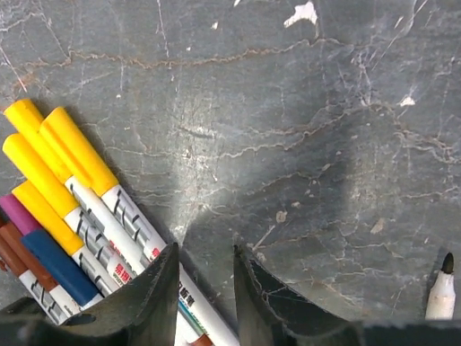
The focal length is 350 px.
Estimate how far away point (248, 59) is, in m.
0.13
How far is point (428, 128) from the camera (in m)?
0.12
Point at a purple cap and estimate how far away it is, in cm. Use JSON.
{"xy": [16, 211], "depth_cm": 16.6}
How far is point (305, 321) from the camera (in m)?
0.07
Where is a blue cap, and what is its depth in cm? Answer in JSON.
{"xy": [38, 242], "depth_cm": 16.3}
